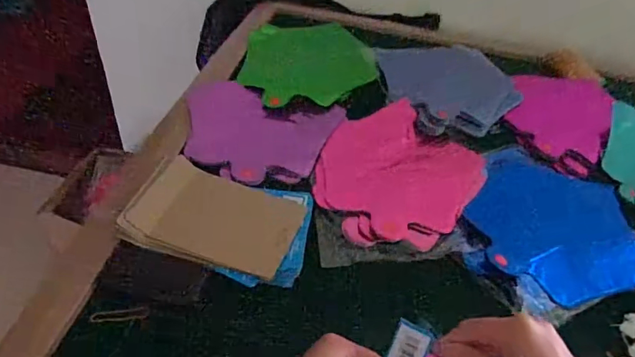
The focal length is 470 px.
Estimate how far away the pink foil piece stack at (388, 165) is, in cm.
64.0
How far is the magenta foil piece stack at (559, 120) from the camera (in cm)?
79.4
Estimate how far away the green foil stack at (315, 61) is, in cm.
80.6
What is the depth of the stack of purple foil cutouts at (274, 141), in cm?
67.2
